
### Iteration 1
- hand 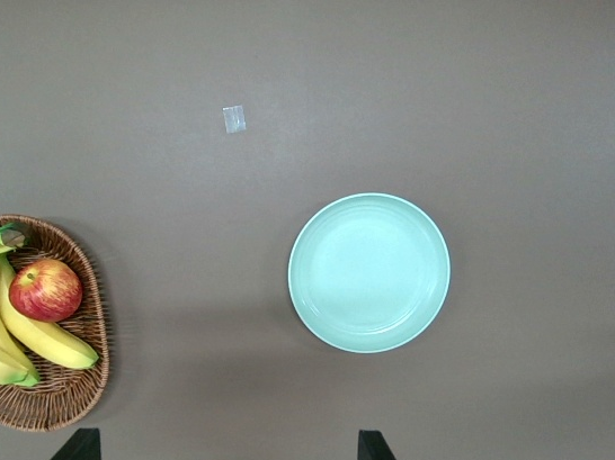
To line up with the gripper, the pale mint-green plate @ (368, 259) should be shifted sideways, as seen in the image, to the left.
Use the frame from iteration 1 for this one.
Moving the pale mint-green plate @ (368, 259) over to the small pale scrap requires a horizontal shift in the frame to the left.

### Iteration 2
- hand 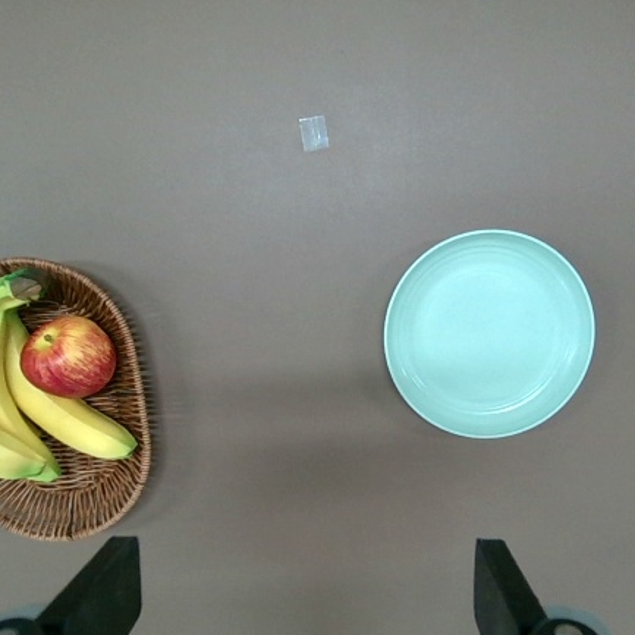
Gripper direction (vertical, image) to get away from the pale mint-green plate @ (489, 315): down.
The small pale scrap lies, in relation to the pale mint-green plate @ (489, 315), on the left side of it in the image.
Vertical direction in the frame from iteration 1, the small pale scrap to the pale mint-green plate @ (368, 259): down.
